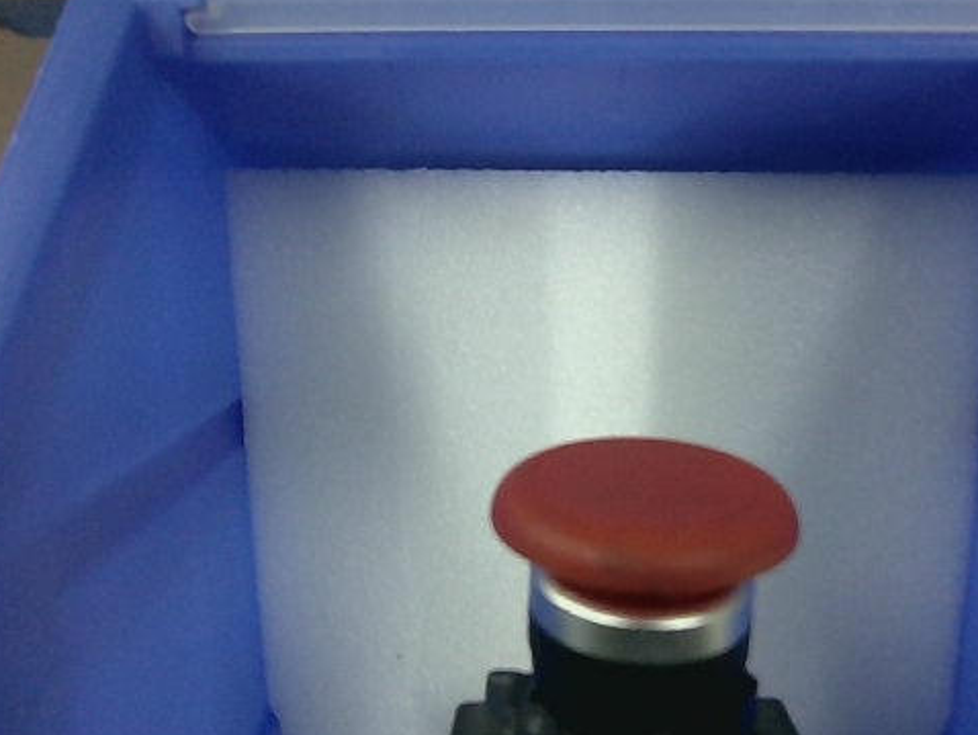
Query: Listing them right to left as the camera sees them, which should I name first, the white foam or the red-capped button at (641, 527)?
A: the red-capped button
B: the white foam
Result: A: the red-capped button
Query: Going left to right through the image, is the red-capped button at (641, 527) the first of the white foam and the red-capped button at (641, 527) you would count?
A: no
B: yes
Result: A: no
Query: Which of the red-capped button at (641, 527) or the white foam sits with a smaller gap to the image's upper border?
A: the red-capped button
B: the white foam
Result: B: the white foam
